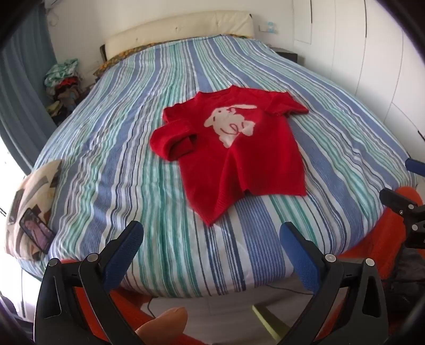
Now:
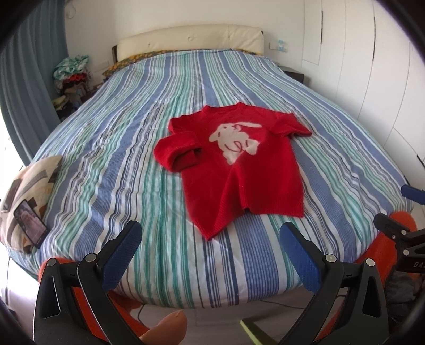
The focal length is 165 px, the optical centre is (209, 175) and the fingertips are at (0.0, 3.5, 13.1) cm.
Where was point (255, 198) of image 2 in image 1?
[254, 179]
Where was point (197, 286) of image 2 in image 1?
[202, 274]
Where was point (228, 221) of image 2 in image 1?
[228, 205]
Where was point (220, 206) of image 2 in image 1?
[220, 191]
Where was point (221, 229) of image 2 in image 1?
[222, 213]
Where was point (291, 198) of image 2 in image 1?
[292, 177]
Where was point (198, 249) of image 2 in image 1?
[200, 235]
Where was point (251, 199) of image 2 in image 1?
[251, 181]
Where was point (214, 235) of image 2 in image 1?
[215, 220]
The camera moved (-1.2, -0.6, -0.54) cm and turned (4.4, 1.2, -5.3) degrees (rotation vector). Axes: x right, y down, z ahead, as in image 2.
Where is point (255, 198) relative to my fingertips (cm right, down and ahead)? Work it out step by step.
Match in image 1: (254, 179)
Lens distortion: small
With the camera's turn undone = (254, 179) rotated by (-4.4, -1.2, 5.3) degrees = (249, 196)
Shift in x = 249 - 255 = -6 px, too small to triangulate
Depth by eye: about 31.6 cm
Right of the camera = (x - centre x) * depth / focal length = (255 - 209) * 31.6 / 165 = 8.8 cm
Down from the camera = (y - centre y) * depth / focal length = (198 - 175) * 31.6 / 165 = 4.4 cm
From the fingertips = (right, down, depth) - fingertips = (8.8, 4.4, 31.6) - (0.0, 3.5, 13.1) = (8.8, 0.9, 18.5) cm
Would closing now pinch that exact spot? no
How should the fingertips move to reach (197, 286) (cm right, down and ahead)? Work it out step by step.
Match in image 1: (202, 274)
Lens distortion: too large to triangulate
Depth by eye: about 21.8 cm
Right of the camera: about -2.0 cm
Down from the camera: about 17.4 cm
From the fingertips = (right, down, depth) - fingertips = (-2.0, 17.4, 21.8) - (0.0, 3.5, 13.1) = (-2.0, 13.9, 8.7) cm
Would closing now pinch that exact spot? no
